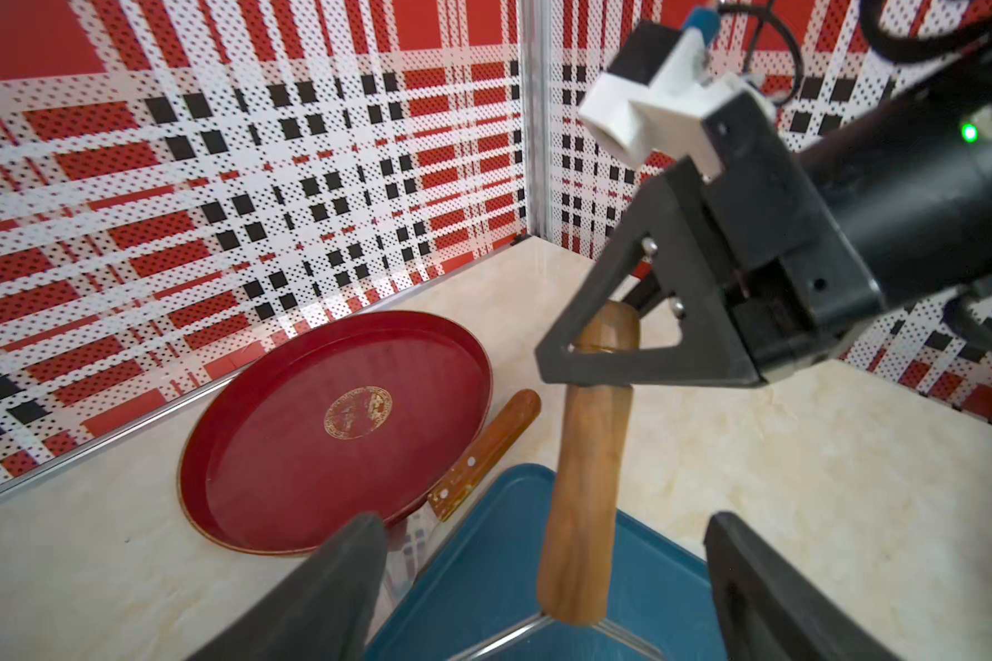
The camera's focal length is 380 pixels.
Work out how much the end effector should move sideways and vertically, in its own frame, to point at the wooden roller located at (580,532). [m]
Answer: right 0.015 meters and down 0.037 meters
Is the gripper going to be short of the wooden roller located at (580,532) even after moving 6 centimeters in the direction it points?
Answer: no
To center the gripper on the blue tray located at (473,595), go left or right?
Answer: left
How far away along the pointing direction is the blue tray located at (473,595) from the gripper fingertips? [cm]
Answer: 10.3 centimeters
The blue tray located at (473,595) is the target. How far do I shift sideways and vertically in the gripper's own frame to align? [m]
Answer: left 0.050 meters and down 0.210 meters
